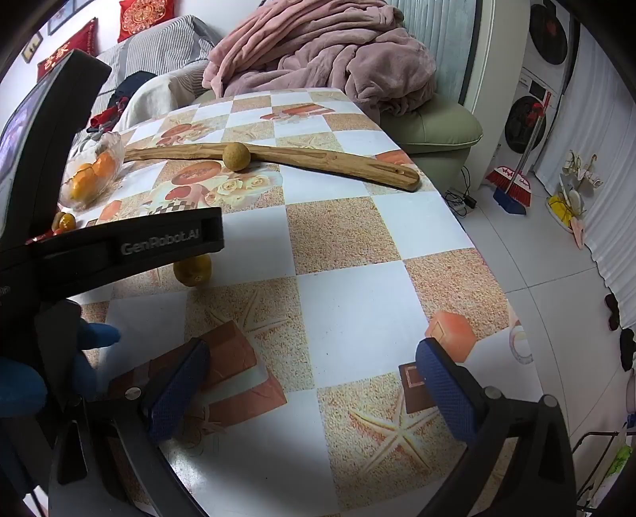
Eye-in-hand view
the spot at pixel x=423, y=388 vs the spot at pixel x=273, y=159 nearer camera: the spot at pixel x=423, y=388
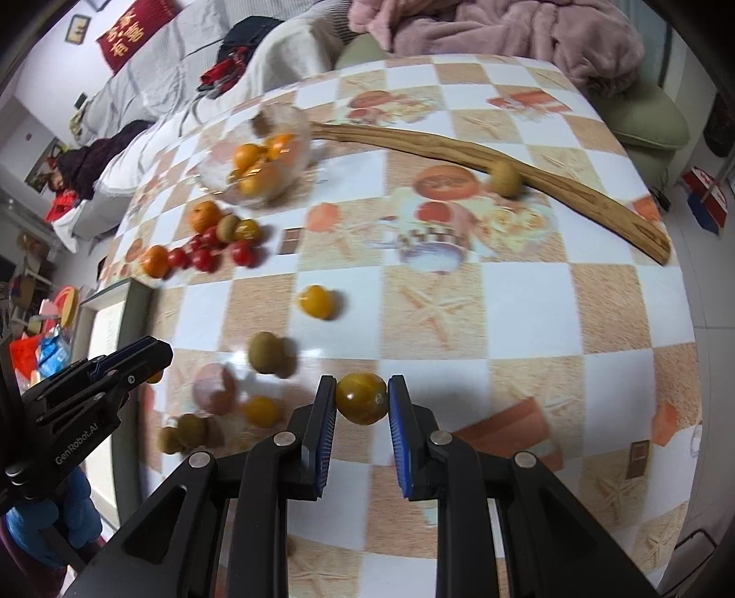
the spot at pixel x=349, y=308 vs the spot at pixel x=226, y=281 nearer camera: the spot at pixel x=349, y=308
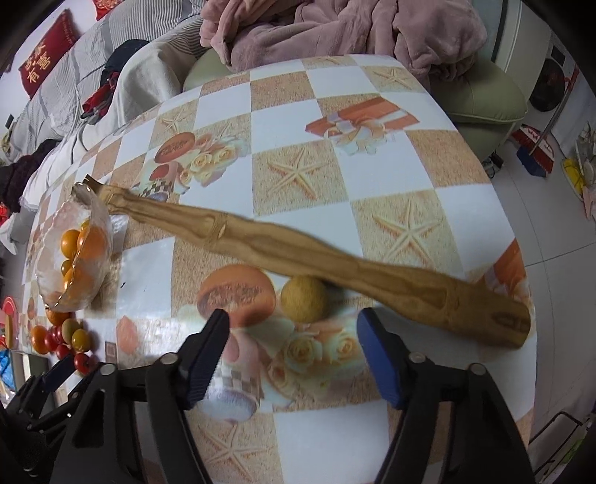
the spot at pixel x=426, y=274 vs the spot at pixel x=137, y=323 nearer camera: the spot at pixel x=426, y=274
